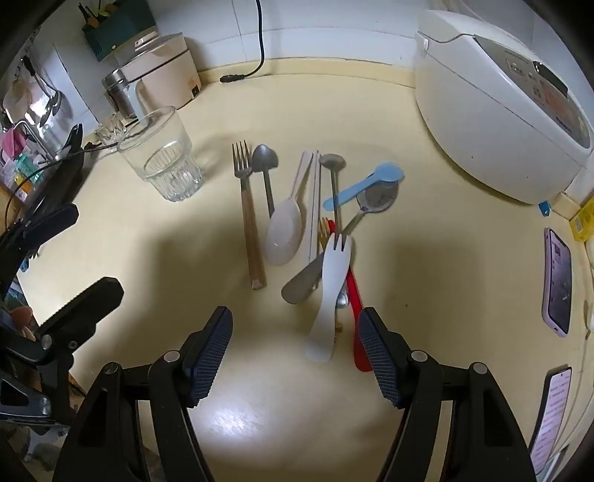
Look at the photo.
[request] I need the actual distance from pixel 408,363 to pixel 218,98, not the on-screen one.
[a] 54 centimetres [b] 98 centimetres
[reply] [a] 54 centimetres
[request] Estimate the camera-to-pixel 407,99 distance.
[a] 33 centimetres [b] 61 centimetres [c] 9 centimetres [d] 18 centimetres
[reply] [a] 33 centimetres
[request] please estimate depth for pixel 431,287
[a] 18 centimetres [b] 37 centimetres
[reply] [a] 18 centimetres
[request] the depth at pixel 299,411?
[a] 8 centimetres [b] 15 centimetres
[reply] [b] 15 centimetres
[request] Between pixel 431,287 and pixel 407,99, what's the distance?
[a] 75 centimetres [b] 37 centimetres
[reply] [b] 37 centimetres
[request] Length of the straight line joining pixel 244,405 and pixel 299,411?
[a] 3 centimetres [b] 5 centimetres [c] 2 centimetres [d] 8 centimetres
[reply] [b] 5 centimetres
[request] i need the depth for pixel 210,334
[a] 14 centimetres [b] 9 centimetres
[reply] [b] 9 centimetres
